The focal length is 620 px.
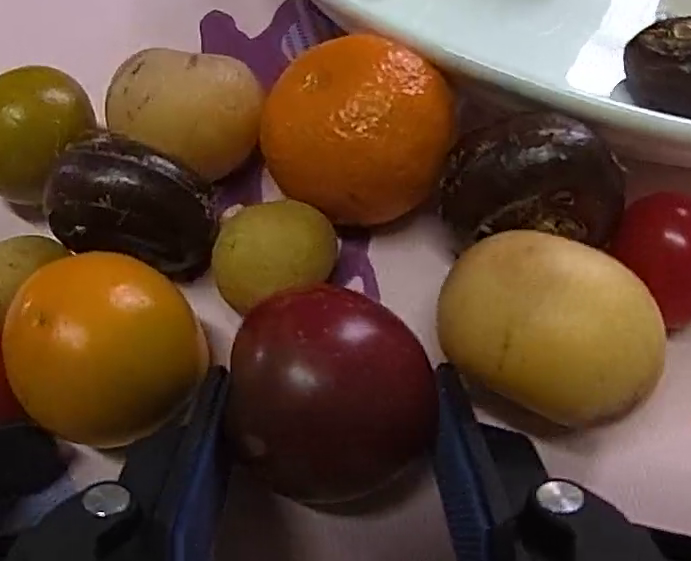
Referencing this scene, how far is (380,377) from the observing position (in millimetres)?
101

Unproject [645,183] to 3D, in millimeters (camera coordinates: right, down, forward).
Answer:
(87, -27, 161)

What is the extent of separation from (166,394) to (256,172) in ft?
0.231

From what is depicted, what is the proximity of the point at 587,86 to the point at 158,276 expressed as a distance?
5.56 inches

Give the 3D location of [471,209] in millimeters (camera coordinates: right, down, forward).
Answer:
(26, -15, 126)

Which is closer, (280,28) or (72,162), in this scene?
(72,162)

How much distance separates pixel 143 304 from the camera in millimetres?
106

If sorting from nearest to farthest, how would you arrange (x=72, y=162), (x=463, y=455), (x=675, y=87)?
(x=463, y=455) < (x=72, y=162) < (x=675, y=87)

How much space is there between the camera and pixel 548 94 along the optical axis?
0.416 ft

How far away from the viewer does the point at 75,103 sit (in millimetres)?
145

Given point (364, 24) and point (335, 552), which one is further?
point (364, 24)

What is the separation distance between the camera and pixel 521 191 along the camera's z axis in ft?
0.392

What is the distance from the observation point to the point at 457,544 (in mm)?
91

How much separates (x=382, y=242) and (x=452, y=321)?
0.140ft

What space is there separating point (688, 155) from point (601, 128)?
26 millimetres

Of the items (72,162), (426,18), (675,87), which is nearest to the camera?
(72,162)

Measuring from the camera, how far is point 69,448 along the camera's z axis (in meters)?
0.124

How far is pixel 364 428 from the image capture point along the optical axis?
9.9 cm

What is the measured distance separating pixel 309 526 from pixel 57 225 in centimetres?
8.5

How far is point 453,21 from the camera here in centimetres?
19.2

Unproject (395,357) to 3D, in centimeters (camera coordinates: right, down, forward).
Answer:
(0.8, 1.3, 10.4)
